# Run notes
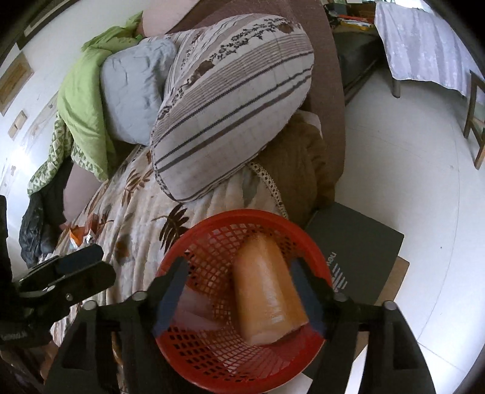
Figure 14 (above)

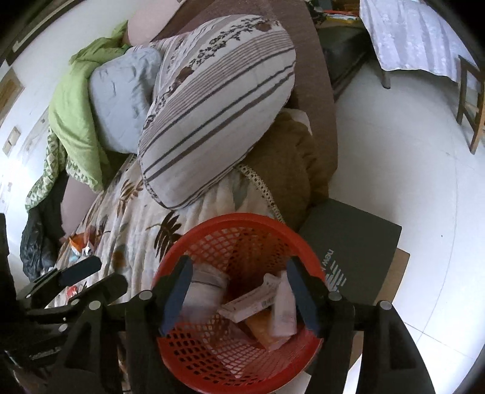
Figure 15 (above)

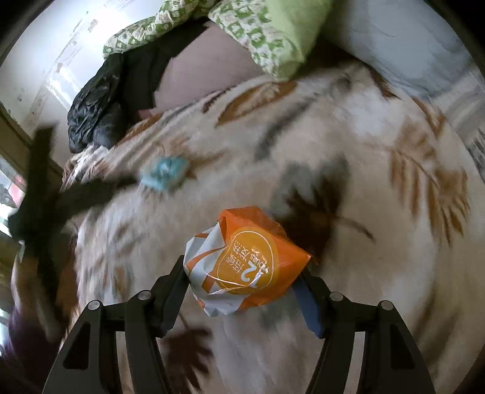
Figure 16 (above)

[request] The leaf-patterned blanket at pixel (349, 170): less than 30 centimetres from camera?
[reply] yes
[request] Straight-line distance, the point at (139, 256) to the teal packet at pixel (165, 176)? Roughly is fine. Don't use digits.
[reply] eleven centimetres
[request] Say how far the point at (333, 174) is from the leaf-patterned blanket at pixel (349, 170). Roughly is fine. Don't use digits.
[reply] two centimetres
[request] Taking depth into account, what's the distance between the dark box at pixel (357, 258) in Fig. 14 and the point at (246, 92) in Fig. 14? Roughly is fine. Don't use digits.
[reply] thirty-two centimetres
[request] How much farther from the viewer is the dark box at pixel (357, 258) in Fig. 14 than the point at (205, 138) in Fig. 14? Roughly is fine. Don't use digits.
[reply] nine centimetres
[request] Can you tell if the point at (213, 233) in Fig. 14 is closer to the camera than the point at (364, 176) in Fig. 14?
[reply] yes
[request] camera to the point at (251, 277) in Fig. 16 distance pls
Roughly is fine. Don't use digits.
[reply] eight centimetres
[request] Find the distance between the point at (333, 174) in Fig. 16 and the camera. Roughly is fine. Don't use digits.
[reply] fifteen centimetres
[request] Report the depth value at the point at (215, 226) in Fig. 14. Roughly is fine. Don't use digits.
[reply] twenty-three centimetres
